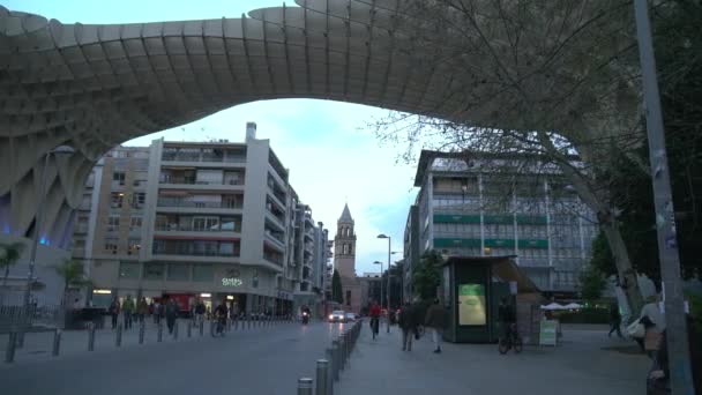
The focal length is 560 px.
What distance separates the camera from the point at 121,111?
40.0 meters

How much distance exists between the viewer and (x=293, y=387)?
9.81m

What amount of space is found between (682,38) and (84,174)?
148ft

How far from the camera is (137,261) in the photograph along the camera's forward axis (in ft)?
211

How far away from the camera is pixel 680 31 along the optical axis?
908 centimetres

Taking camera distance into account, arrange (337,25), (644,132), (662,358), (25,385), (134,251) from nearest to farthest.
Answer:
(662,358) < (25,385) < (644,132) < (337,25) < (134,251)

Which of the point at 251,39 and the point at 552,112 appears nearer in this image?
the point at 552,112

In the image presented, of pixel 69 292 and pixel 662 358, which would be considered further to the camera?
pixel 69 292

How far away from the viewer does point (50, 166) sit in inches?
1603

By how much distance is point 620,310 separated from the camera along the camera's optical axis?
31.3 meters

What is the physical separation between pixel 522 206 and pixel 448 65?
4813 millimetres

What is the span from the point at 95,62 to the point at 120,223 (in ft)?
113

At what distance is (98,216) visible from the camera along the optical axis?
63.8 m

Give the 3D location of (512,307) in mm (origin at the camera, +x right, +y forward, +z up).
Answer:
(5093, 17719, -3486)

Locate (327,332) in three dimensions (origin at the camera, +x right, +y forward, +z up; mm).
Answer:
(-1449, 34312, -8236)

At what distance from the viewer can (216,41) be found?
108 feet

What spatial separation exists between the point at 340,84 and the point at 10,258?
21784mm

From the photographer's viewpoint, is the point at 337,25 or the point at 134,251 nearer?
the point at 337,25

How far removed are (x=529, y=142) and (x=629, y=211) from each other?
323 inches

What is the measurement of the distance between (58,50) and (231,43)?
32.4 ft

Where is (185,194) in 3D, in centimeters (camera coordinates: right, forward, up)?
(-1924, 6506, 34)

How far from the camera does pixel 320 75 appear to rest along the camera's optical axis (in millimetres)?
36688

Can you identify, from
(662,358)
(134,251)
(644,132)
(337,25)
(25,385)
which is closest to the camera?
(662,358)
